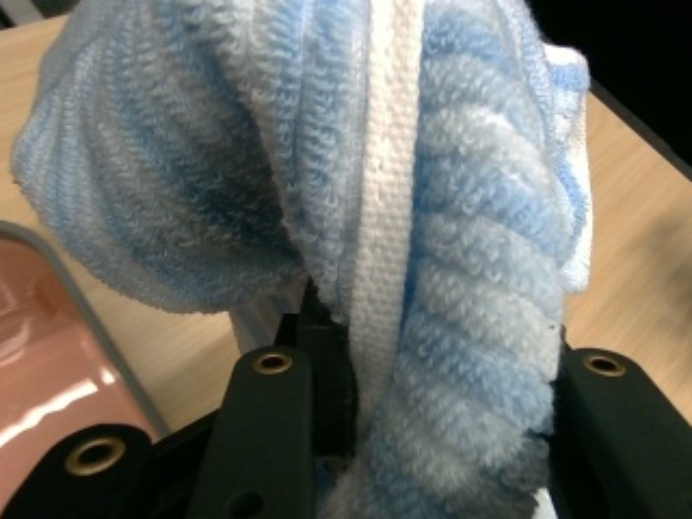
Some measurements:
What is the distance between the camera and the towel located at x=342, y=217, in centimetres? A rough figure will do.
7 cm.
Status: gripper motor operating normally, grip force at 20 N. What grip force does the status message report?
20 N
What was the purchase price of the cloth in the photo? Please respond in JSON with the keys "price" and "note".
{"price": null, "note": "The purchase price cannot be determined from the photo."}
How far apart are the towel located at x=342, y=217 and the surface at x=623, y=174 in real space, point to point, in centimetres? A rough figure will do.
48 cm.
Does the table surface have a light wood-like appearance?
Yes, it does.
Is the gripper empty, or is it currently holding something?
Holding something
